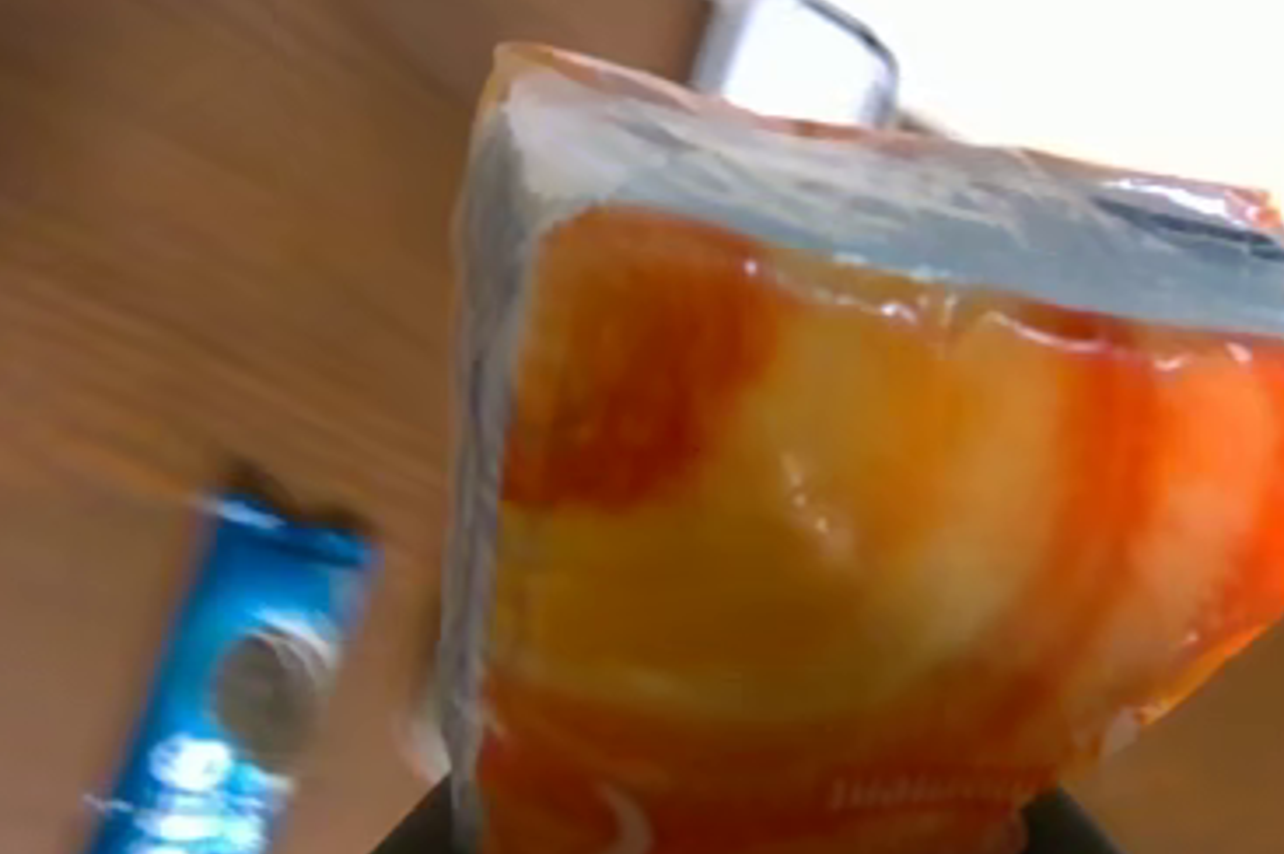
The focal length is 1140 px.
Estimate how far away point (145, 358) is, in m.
0.423
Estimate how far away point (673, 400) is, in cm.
5.7
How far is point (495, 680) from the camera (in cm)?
6.4
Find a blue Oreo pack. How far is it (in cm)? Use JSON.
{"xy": [267, 621], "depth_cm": 42.2}
